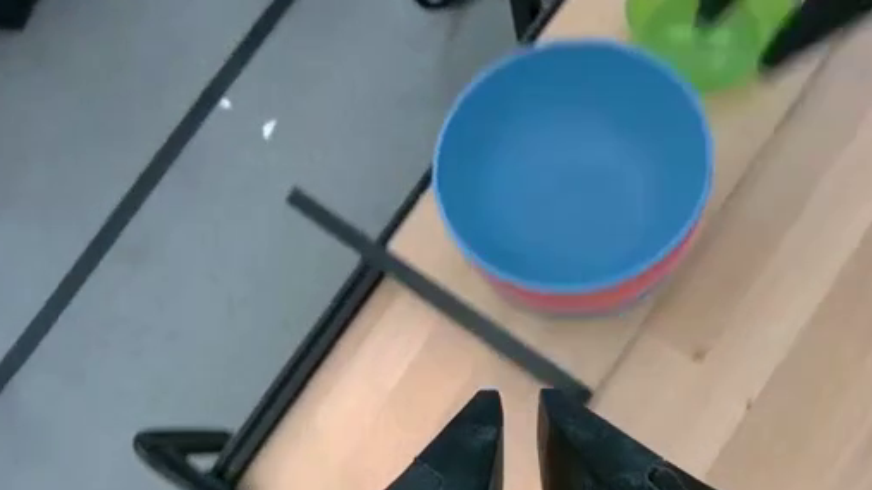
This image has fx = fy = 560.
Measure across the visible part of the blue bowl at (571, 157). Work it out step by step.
Real size ~ 14.6 cm
Edge pixels: (440, 205), (707, 129)
Apparent size = sqrt((707 - 440)**2 + (205 - 129)**2) = 278 px
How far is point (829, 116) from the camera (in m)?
0.445
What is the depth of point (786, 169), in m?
0.444
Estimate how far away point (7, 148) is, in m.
1.695
